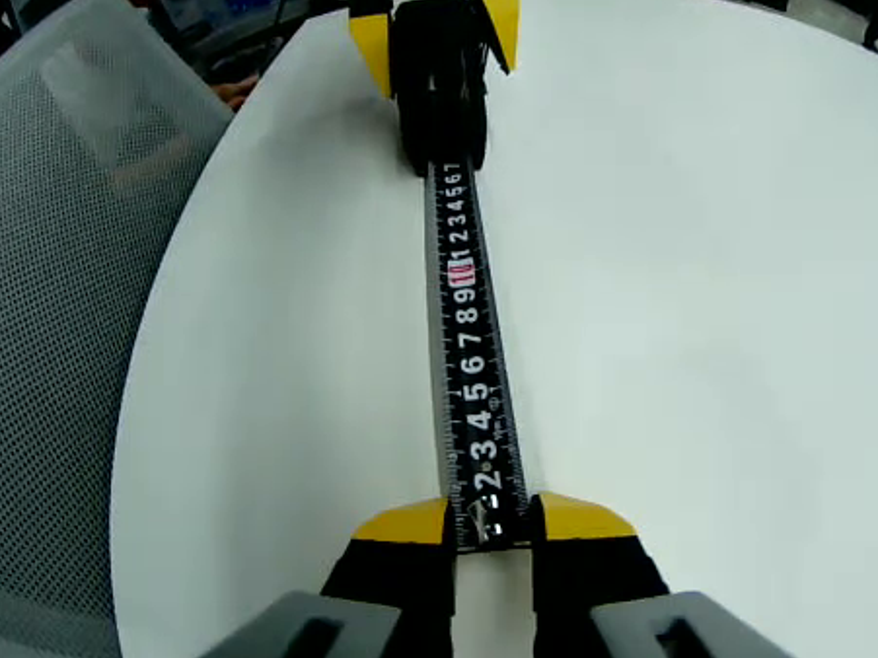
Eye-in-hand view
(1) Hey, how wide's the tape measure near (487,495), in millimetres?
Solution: 23 mm
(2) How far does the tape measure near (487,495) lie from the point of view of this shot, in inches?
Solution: Somewhere near 4.6 in.
